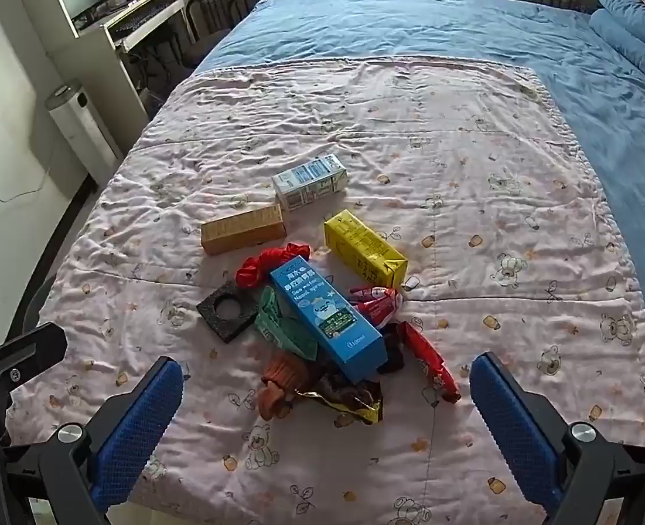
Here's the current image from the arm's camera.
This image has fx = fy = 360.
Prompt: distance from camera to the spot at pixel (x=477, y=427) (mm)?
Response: 352 millimeters.

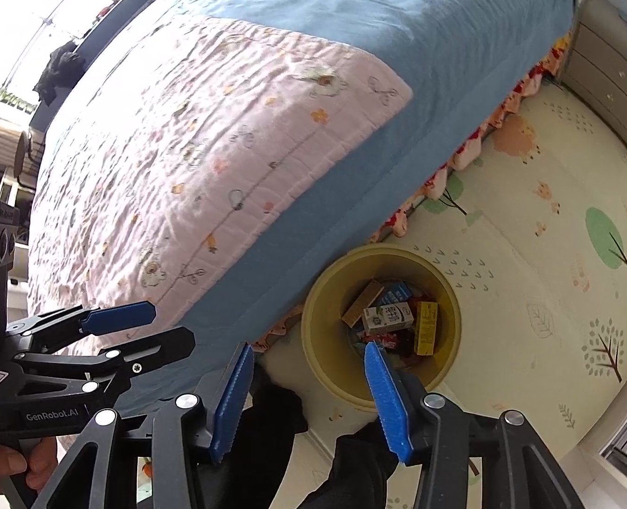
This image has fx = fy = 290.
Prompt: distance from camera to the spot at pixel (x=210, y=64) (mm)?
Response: 378 millimeters.

